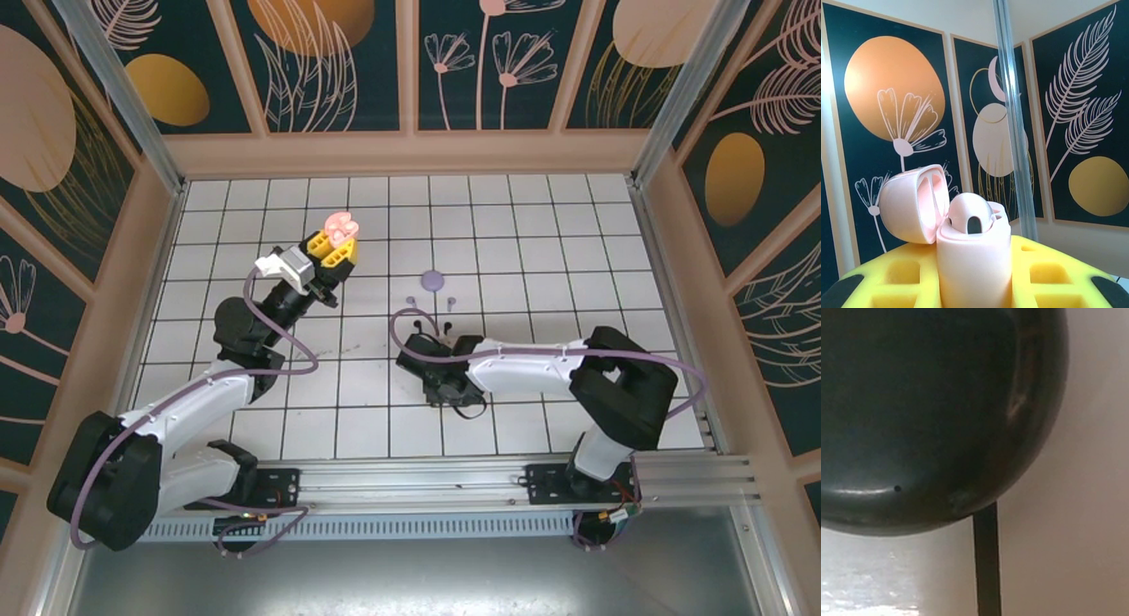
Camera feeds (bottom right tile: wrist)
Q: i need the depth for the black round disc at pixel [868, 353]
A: ~66 mm
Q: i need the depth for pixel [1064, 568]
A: ~85 mm
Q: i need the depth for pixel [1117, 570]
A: ~83 mm
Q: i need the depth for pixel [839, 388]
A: ~67 mm
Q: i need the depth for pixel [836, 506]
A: ~70 mm
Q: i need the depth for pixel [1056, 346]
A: ~68 mm
